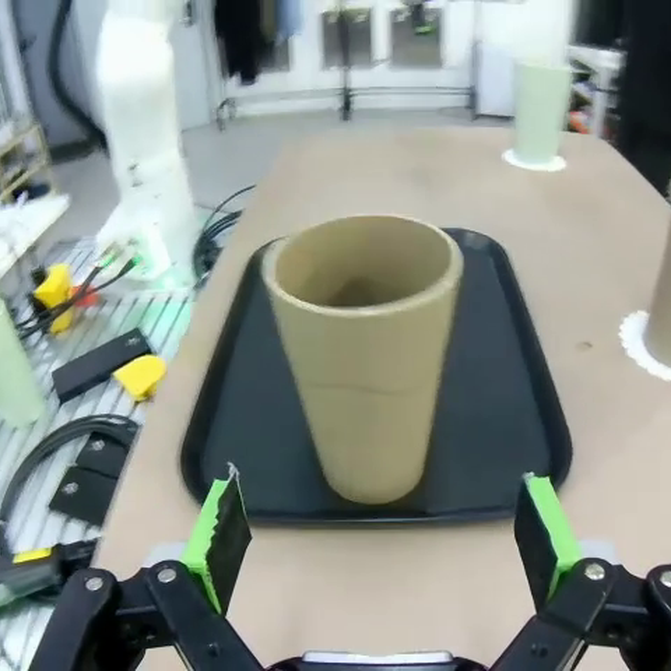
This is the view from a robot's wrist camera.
<question>What's the actual width across the tray cup in cm? Digits only.</question>
<answer>7.6</answer>
